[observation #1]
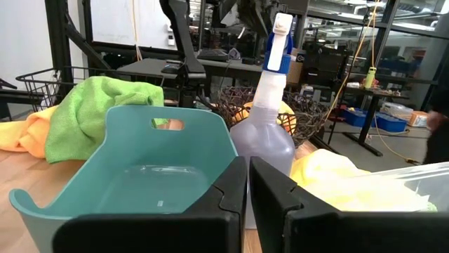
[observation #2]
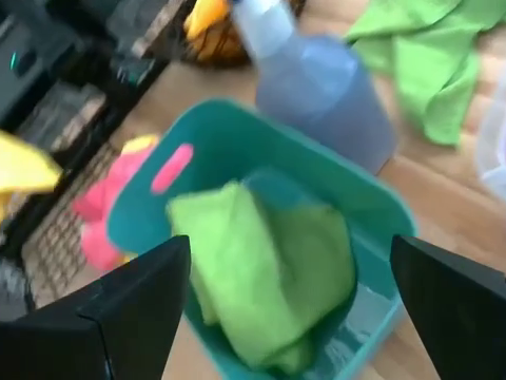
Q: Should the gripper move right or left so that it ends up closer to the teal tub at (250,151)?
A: Left
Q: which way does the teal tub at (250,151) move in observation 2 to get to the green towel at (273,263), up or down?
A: Down
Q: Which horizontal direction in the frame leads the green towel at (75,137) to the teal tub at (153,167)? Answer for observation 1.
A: Right
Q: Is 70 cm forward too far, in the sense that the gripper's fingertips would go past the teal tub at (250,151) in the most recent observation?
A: Yes
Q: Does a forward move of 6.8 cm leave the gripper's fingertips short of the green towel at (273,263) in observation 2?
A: Yes
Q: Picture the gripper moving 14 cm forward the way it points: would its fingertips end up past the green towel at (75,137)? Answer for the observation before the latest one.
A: No
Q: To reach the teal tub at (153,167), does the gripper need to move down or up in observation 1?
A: Down
